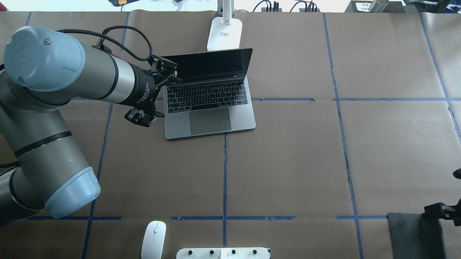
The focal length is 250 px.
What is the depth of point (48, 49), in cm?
28.2
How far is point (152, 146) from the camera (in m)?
0.831
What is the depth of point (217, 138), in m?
0.848
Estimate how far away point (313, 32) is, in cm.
100.7
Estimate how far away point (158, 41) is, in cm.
98.2
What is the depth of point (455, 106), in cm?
89.5
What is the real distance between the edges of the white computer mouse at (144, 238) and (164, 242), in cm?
5.8
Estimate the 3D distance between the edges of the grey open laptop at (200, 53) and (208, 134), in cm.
30.4
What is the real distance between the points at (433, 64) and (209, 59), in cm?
84.8
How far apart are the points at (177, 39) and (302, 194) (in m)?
0.732
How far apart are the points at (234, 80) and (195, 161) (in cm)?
32.8
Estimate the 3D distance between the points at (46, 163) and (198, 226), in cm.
49.4
